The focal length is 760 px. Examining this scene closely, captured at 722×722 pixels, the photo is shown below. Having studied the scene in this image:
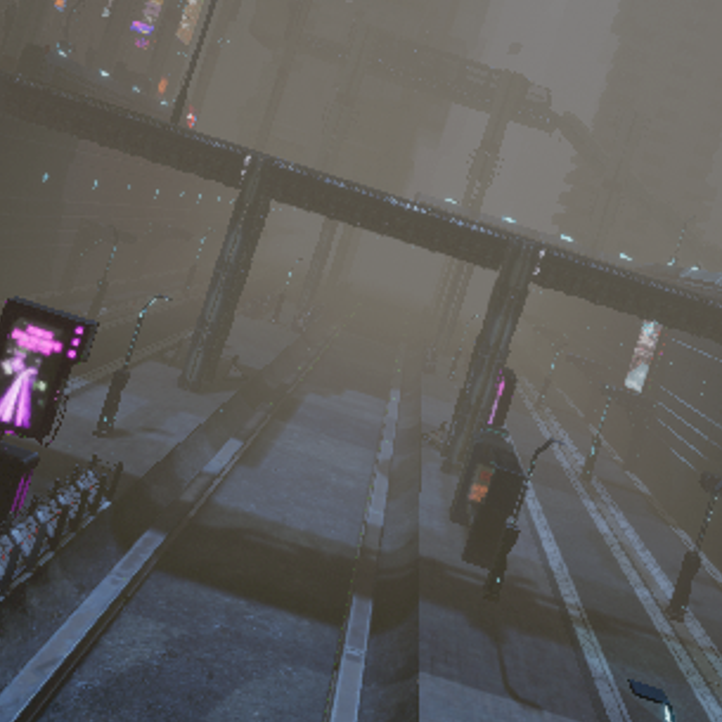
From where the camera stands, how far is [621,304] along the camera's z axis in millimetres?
35989

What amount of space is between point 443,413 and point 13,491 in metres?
32.6

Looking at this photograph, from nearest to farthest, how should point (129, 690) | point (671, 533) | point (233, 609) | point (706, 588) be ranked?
point (129, 690) → point (233, 609) → point (706, 588) → point (671, 533)

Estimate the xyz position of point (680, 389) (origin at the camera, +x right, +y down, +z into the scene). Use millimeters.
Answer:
(19861, 1580, 46365)

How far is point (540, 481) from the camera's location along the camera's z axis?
41994 mm

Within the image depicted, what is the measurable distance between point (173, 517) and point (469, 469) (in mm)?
11809

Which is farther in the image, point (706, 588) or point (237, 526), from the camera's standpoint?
point (706, 588)

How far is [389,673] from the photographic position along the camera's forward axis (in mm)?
22664

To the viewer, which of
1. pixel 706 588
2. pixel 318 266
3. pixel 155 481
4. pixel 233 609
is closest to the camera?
pixel 233 609

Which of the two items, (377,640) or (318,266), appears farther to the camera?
(318,266)

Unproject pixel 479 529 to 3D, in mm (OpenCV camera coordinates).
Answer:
(4435, 5837, 28855)

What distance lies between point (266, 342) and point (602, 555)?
28730mm

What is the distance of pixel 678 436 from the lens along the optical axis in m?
44.6

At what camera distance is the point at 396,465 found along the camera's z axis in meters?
40.6

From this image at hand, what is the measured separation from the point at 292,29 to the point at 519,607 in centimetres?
6330

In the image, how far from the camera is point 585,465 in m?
44.8

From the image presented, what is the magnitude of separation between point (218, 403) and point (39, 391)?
17499 millimetres

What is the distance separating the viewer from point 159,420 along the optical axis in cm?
3374

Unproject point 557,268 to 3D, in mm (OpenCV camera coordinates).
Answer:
(9707, -4615, 36246)

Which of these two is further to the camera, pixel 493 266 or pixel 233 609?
pixel 493 266

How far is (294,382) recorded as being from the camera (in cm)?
4838

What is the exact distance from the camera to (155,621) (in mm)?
22451

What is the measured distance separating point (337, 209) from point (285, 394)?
13.1 m
